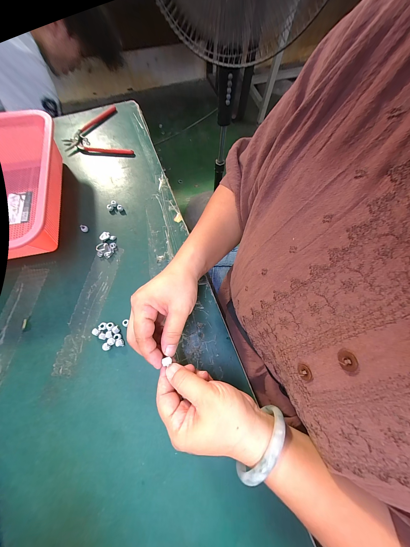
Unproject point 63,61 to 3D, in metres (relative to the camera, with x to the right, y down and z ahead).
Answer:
(-0.463, -0.691, 0.622)

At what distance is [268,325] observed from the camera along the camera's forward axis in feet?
0.634

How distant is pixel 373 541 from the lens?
14.7 cm

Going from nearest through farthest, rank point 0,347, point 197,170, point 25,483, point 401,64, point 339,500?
point 401,64
point 339,500
point 25,483
point 0,347
point 197,170

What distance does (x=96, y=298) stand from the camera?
295mm

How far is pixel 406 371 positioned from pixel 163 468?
26.8 centimetres

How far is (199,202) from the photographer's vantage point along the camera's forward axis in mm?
1222

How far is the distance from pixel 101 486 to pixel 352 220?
14.87 inches

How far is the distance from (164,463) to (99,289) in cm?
24.4

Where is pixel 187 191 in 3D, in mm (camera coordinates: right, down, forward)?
(-117, -548, 1269)

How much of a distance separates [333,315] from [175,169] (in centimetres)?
143.1

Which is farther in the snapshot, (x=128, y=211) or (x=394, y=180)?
(x=128, y=211)

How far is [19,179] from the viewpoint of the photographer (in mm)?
364

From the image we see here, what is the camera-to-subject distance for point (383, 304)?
0.421 feet

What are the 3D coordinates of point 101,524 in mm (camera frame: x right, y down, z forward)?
(-115, 278, 212)

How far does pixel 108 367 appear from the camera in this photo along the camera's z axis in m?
0.264

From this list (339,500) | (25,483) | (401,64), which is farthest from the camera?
(25,483)

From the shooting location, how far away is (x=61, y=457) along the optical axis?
231 mm

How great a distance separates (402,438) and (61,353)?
13.99 inches

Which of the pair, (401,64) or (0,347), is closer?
(401,64)

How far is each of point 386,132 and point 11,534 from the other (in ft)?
1.681

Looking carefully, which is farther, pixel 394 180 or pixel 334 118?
pixel 334 118

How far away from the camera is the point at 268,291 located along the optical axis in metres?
0.188
